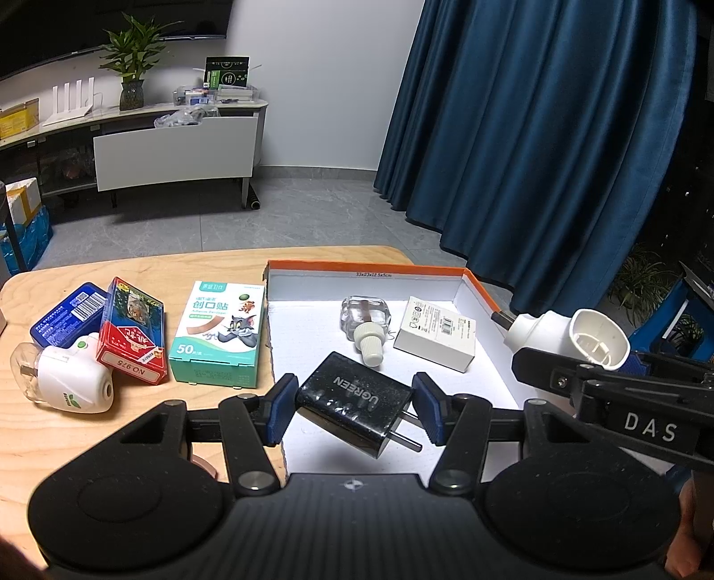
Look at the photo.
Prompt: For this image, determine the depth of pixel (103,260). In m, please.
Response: The depth is 0.872 m.

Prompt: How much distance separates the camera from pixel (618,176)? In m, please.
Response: That's 0.674 m.

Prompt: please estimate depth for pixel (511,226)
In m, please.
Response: 1.086 m from the camera.

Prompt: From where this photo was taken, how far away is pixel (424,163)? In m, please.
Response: 1.359 m from the camera.

